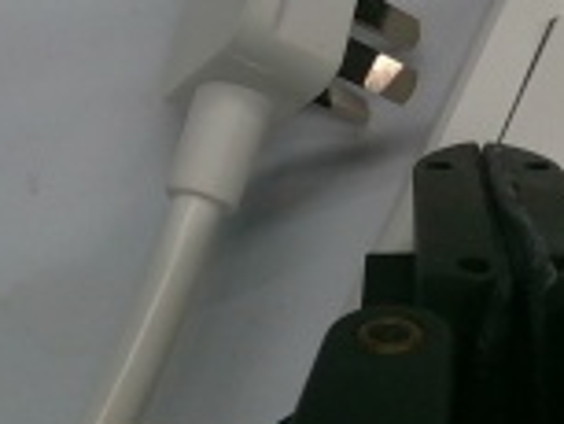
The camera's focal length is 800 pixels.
**Guess how far the point at x=186, y=385 is from the lens.**
13.4 cm

**I need the actual distance from the point at x=363, y=53 to the point at x=488, y=223, not the on-screen one.**
4.9 cm

**The point at x=31, y=245 is how far from the camera?**
13.9 cm

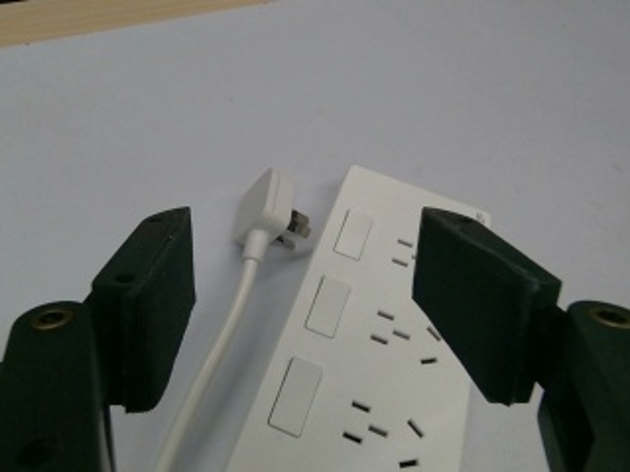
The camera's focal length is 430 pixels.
**Guess how far the point at x=536, y=233 is from the lens.**
28.1 cm

**I need the actual distance from the point at x=225, y=264 to the point at x=577, y=242, not the on-screen one.**
22.1 cm

**The point at x=577, y=242 is how far from the camera?**
28.3 cm

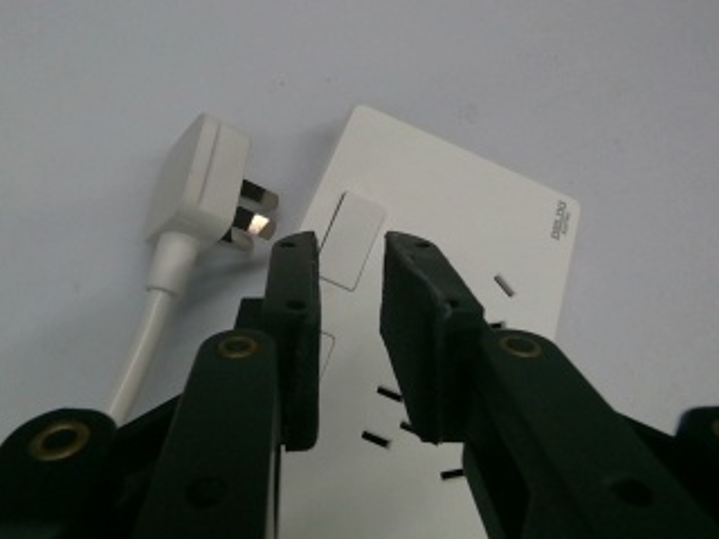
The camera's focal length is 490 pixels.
**Guess how far the point at x=695, y=221 is from the lens.**
21.5 cm

**I need the actual distance from the point at x=212, y=412 to the strip seen at x=470, y=212, not the on-screen one.**
11.8 cm

**The strip seen at x=470, y=212 is how far from the camera?**
15.9 cm

